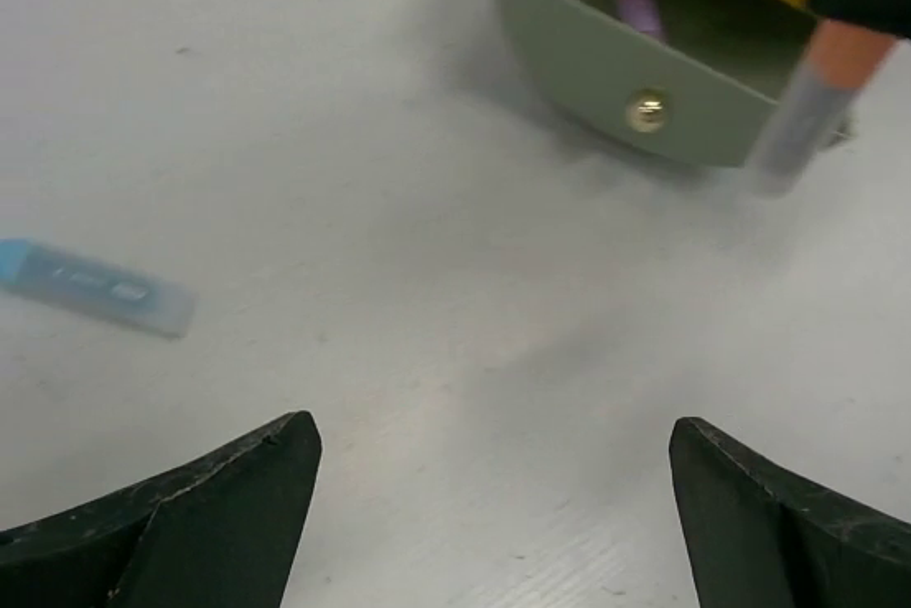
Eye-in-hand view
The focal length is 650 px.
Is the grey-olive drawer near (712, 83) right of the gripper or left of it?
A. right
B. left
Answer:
A
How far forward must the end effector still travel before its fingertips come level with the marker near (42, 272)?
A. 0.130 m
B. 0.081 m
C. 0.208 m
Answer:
A
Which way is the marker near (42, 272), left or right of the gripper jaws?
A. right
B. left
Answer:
B
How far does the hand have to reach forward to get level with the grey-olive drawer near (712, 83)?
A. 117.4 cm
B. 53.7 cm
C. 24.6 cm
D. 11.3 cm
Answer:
C
